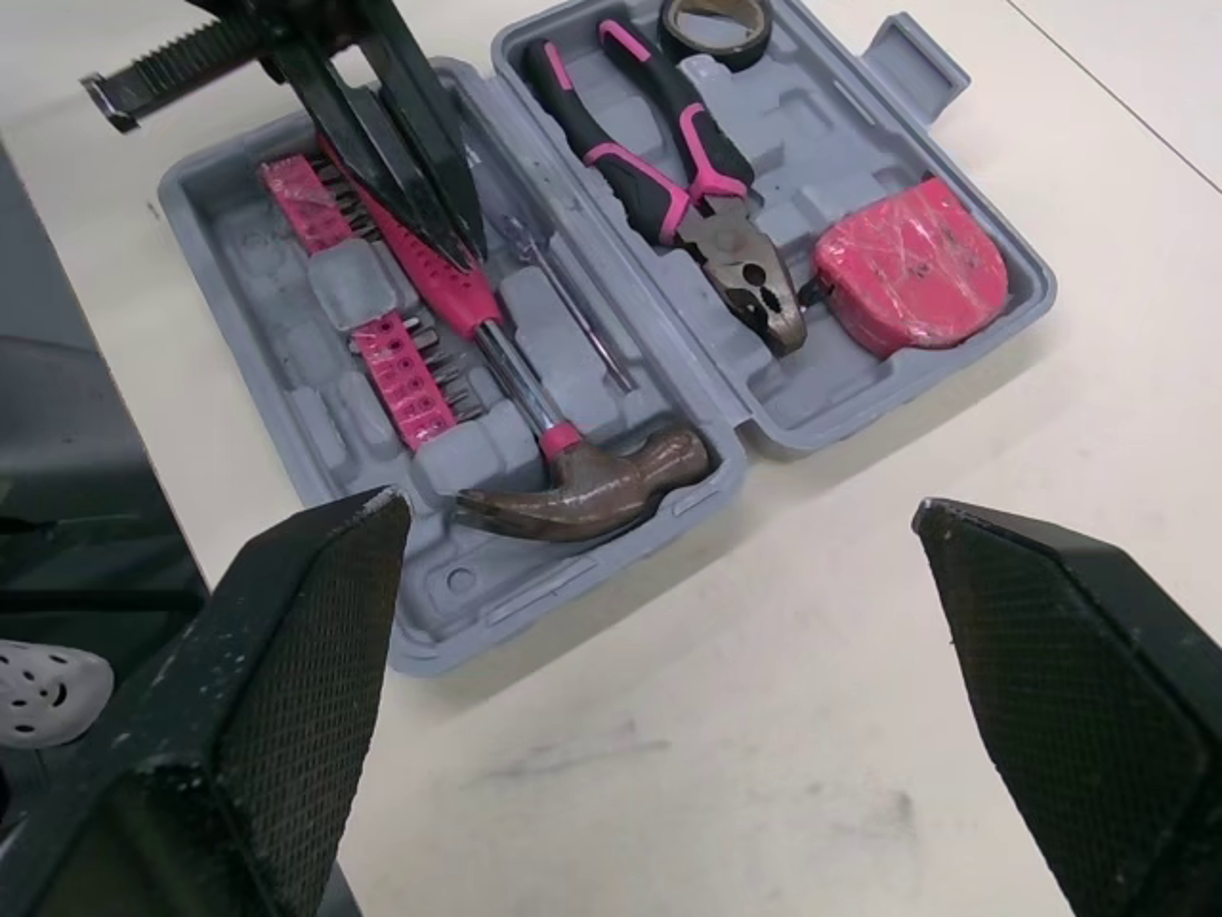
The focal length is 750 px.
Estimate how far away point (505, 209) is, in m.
0.26
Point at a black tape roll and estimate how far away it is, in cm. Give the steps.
Position in the image: (684, 46)
Edges: (659, 36), (770, 36)
Apparent size = 770 - 659 = 111 px
True size ≈ 4.2 cm
Distance = focal length × true size / apparent size = 750 × 4.2 / 111 = 28.4 cm
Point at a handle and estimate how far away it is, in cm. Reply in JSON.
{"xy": [655, 201], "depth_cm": 25.2}
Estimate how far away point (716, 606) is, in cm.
22.1
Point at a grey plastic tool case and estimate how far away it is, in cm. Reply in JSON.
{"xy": [829, 125], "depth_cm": 27.3}
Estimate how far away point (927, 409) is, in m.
0.24
